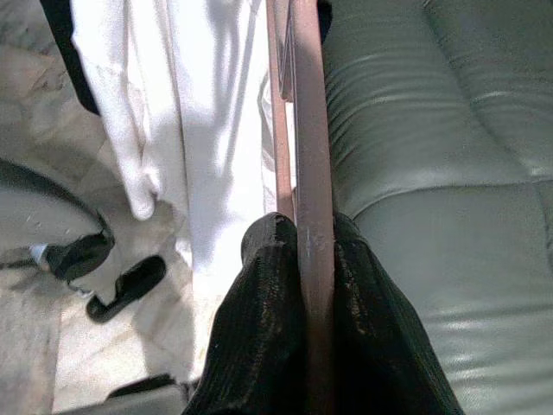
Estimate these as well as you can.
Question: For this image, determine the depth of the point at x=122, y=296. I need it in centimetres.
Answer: It's 68.8 centimetres away.

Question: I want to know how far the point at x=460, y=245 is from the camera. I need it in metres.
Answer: The depth is 0.423 metres.

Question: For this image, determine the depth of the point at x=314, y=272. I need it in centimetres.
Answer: Close to 6.6 centimetres.

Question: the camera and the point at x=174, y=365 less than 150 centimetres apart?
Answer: yes

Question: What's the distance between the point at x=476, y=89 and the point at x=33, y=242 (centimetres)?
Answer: Best guess: 64.4 centimetres.

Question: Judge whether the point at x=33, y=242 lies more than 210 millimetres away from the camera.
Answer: yes

